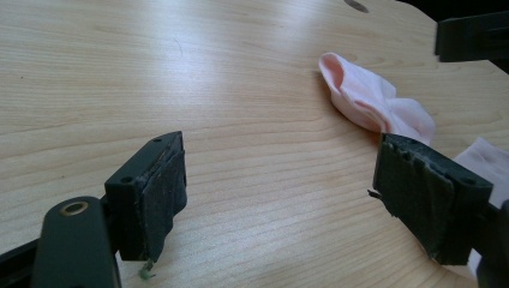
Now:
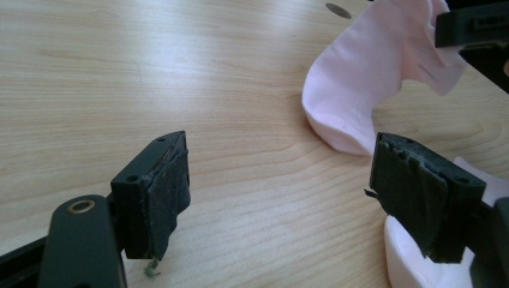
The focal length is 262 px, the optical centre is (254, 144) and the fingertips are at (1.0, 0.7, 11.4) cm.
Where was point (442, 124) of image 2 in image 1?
[461, 109]
